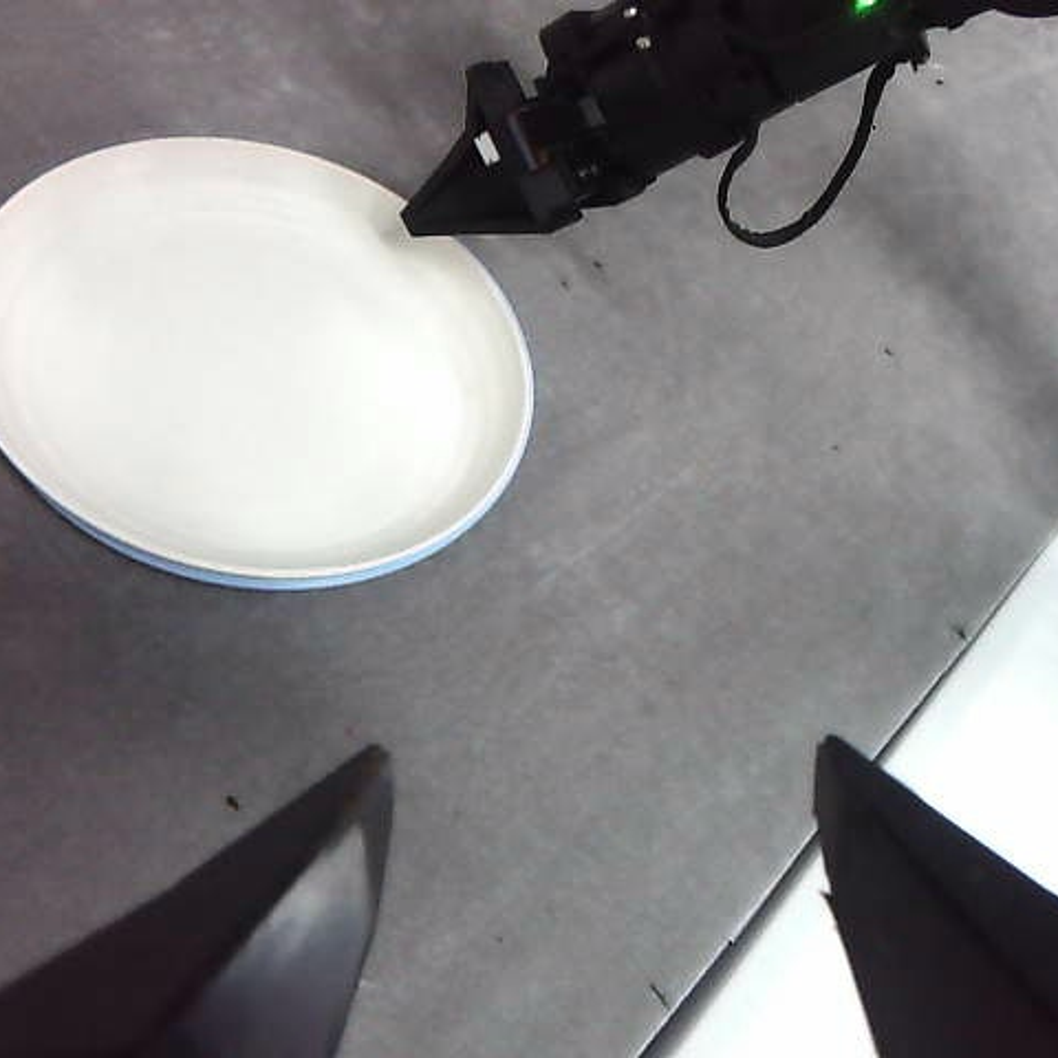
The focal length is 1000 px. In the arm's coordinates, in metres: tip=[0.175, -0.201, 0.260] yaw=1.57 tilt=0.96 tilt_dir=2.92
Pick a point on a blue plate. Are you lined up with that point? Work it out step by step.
Blue plate: pixel (175, 565)
Where the gripper would land if it went straight down: (391, 1019)
Gap right in the image ≈ -0.092 m
Gap up in the image ≈ 0.137 m
Image right, in the arm's axes = (cos(yaw), sin(yaw)) = (cos(1.57), sin(1.57)) = (0.001, 1.000)
Image up, in the arm's axes = (-sin(yaw), cos(yaw)) = (-1.000, 0.001)
Move = gap right × image right + gap up × image up = -0.092 × (0.001, 1.000) + 0.137 × (-1.000, 0.001) = (-0.137, -0.092) m
Target = tip + move = (0.175, -0.201) + (-0.137, -0.092) = (0.038, -0.293) m
Distance to move = √((-0.137)² + (-0.092)²) = 0.165 m
Lined up (within 0.02 m)? 0.165 ≥ 0.02, so no
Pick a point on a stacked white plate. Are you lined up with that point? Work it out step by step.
Stacked white plate: pixel (241, 355)
Where the gripper would land if it went straight down: (391, 1019)
Gap right in the image ≈ -0.088 m
Gap up in the image ≈ 0.234 m
Image right, in the arm's axes = (cos(yaw), sin(yaw)) = (cos(1.57), sin(1.57)) = (0.001, 1.000)
Image up, in the arm's axes = (-sin(yaw), cos(yaw)) = (-1.000, 0.001)
Move = gap right × image right + gap up × image up = -0.088 × (0.001, 1.000) + 0.234 × (-1.000, 0.001) = (-0.234, -0.088) m
Target = tip + move = (0.175, -0.201) + (-0.234, -0.088) = (-0.059, -0.289) m
Distance to move = √((-0.234)² + (-0.088)²) = 0.250 m
Lined up (within 0.02 m)? 0.250 ≥ 0.02, so no
